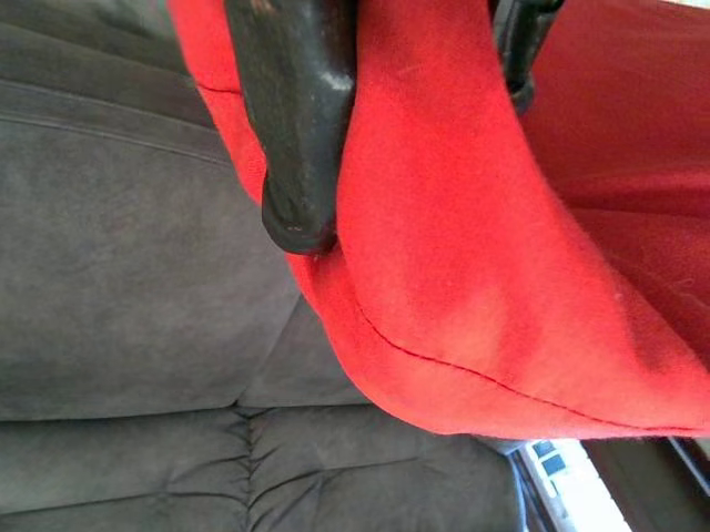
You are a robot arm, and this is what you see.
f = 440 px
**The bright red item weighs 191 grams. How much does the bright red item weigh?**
The bright red item weighs 191 grams.

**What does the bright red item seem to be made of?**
Soft fabric

**Straight-line distance, pixel [64, 351] to pixel [256, 471]? Answer in inches. Roughly is fine.**
18 inches

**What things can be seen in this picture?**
There is a red piece of cloth with a stitched edge, two black gripper fingers and a grey couch.

**distance camera the point located at [466, 243]
Answer in inches. Roughly is fine.**
2 inches

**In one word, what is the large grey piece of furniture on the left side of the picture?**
Couch

